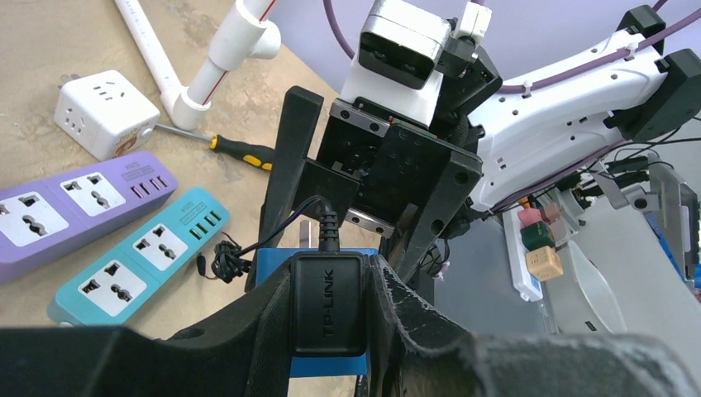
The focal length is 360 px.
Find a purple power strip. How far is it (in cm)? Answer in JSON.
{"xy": [50, 225], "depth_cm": 24.2}
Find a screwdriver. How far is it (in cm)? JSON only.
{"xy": [254, 155], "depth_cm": 45.2}
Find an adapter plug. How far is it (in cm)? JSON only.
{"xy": [327, 316], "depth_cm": 12.0}
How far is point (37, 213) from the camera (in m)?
0.240
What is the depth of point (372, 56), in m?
0.191
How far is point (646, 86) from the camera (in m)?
0.329
